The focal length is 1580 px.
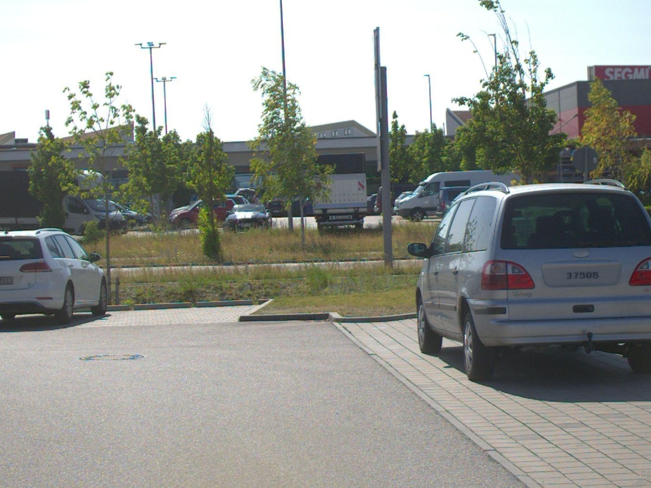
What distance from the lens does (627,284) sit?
43.9 ft

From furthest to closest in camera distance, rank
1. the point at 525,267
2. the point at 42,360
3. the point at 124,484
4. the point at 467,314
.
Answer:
1. the point at 42,360
2. the point at 467,314
3. the point at 525,267
4. the point at 124,484

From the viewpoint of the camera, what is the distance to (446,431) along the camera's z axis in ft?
36.3

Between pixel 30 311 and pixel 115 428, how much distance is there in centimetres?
1329

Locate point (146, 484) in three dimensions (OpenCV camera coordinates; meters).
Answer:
(-1.01, 1.35, 8.96)

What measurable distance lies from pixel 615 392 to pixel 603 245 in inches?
49.3

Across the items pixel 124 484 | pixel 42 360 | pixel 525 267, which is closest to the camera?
pixel 124 484

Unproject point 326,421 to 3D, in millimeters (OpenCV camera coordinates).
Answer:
(9, 1289, 11586)

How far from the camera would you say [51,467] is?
9352 millimetres

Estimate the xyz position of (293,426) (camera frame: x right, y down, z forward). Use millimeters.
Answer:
(-226, 1290, 11273)

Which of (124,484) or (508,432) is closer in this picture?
(124,484)

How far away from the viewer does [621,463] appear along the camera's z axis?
31.2 feet

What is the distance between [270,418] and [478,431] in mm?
1617

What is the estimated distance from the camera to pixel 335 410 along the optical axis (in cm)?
1220

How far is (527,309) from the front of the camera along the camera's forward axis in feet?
43.9

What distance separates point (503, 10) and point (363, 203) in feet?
115

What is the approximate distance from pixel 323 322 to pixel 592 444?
11.6m

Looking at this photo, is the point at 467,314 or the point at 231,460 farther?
the point at 467,314

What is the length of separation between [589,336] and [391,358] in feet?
12.2

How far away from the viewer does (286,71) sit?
6187 cm

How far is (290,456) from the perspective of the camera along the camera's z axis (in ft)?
32.9

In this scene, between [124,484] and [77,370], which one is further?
[77,370]

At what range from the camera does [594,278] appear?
1350cm
